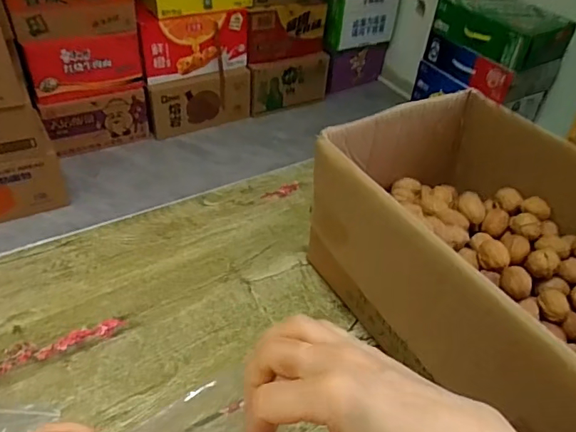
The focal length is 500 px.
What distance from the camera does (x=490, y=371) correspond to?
0.370 m

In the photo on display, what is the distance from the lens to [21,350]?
0.503m

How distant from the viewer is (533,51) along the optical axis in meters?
1.549

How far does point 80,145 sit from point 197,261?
1395 mm

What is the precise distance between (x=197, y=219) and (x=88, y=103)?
1289mm

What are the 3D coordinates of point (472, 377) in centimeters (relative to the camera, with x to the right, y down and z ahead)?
(14.4, 12.6, 38.4)

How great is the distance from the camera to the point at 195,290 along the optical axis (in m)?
0.578

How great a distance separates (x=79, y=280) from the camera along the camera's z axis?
0.575m

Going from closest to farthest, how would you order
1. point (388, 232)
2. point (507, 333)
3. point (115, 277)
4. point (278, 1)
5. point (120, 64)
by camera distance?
point (507, 333) → point (388, 232) → point (115, 277) → point (120, 64) → point (278, 1)

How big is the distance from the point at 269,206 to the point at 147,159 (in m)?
1.248

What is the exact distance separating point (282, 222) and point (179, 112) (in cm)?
136.0

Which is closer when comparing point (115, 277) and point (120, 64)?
point (115, 277)

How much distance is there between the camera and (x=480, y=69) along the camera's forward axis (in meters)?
1.644

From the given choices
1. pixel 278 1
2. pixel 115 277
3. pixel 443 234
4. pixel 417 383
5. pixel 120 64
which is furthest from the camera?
pixel 278 1

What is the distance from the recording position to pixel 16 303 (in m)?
0.541

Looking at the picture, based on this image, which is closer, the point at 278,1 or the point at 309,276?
the point at 309,276

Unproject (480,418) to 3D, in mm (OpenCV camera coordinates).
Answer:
(105, 110, 267)

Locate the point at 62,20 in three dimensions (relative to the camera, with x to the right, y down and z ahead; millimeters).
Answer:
(-703, -609, 1587)

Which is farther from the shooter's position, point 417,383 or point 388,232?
point 388,232

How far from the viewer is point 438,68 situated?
178.1 cm

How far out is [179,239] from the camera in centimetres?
63.4

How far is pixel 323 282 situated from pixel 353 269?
0.099 meters

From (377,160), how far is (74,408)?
41.0cm
